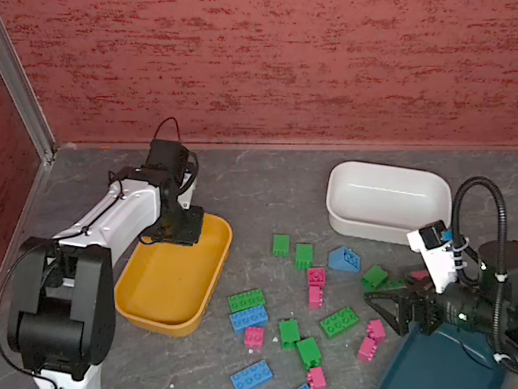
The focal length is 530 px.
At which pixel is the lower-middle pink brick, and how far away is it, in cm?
(316, 288), 97.6 cm
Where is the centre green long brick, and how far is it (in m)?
(343, 318), 0.946 m
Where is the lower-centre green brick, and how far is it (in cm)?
(310, 357), 88.8 cm
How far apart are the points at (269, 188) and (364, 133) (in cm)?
27.7
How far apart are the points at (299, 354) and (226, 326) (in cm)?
14.4
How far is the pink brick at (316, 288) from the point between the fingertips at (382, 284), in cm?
19.2
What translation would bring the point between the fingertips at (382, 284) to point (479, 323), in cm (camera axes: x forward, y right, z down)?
-12.7, 10.1, 3.0
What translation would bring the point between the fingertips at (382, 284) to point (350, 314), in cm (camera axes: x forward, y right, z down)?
14.5, -2.9, 7.8
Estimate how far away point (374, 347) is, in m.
0.905
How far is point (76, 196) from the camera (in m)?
1.155
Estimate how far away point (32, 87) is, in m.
1.160
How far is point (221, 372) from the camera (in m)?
0.898
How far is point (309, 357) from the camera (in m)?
0.888
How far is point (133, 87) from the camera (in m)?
1.153
